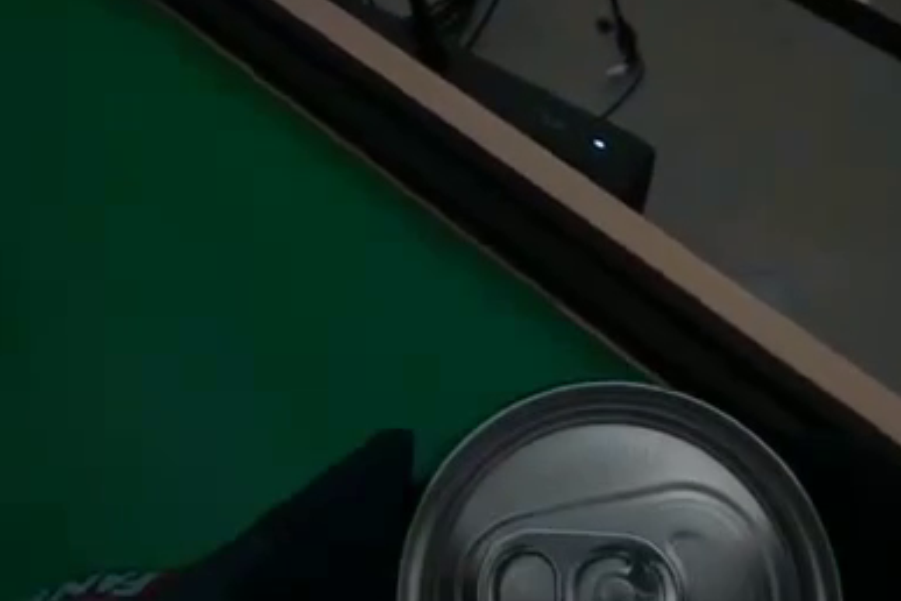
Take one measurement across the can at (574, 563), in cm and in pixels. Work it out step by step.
Physical span ~ 5.0 cm
Opposite edges: (401, 563), (834, 563)
Span in the image = 834 - 401 = 433 px
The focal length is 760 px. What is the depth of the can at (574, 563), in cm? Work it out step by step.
Depth = focal length * physical span / span in the image = 760 * 5.0 / 433 = 8.8 cm
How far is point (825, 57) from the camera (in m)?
1.13
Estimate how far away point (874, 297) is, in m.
0.98
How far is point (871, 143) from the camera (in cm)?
107.0
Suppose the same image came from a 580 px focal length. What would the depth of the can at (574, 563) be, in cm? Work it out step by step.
Depth = focal length * physical span / span in the image = 580 * 5.0 / 433 = 6.7 cm
